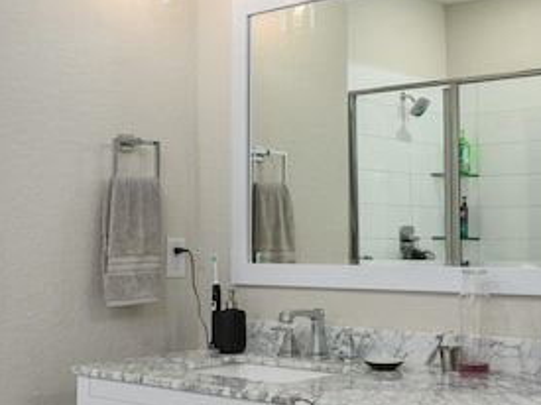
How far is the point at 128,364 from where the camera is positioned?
8.08ft

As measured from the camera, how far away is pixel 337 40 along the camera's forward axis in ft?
8.81

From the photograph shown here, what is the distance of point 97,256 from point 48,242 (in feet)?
0.58

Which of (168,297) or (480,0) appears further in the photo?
(168,297)

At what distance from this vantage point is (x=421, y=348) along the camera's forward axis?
2.44 meters

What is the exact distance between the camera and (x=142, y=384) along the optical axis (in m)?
2.28

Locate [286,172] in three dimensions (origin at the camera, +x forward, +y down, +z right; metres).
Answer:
(2.82, -0.09, 0.05)

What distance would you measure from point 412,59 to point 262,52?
1.80 feet

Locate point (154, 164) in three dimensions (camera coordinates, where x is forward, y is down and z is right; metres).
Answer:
(2.90, -0.12, -0.35)

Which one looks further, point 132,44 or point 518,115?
point 132,44

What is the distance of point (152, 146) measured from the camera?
114 inches

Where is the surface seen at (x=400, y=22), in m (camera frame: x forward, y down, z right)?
(2.54, -0.48, 0.35)

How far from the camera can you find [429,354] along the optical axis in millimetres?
2415

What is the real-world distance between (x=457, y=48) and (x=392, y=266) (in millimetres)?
603

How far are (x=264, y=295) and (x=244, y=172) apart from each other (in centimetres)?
39

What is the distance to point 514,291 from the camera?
2276mm

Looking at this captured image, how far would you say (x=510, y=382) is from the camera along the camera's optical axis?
215 centimetres

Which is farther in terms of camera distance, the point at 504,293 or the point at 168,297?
the point at 168,297

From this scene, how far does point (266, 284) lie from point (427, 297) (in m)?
0.56

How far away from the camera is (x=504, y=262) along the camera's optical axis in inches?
90.7

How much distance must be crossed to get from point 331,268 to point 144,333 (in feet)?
2.07
